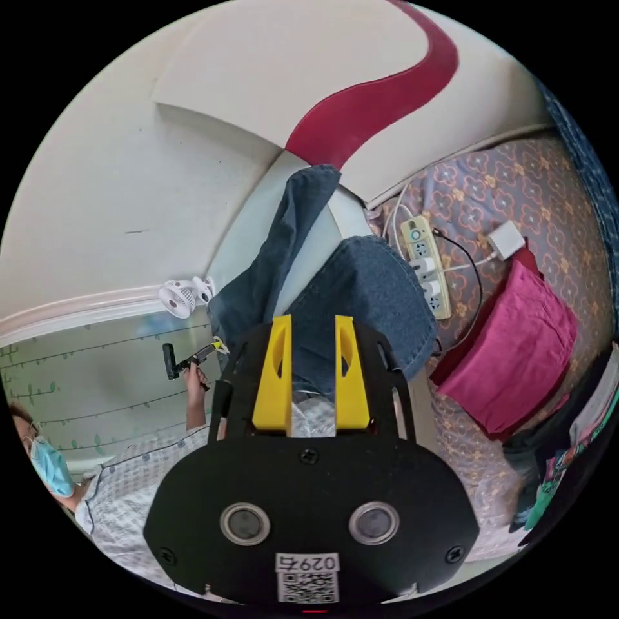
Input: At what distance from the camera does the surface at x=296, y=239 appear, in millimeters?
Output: 360mm
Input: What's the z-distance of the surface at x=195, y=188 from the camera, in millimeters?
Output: 410mm
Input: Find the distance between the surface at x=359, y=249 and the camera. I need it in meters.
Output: 0.310m
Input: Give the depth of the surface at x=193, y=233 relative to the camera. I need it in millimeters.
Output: 601mm
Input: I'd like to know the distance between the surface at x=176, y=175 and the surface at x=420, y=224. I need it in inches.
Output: 26.9in
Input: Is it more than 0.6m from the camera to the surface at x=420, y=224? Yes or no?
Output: no
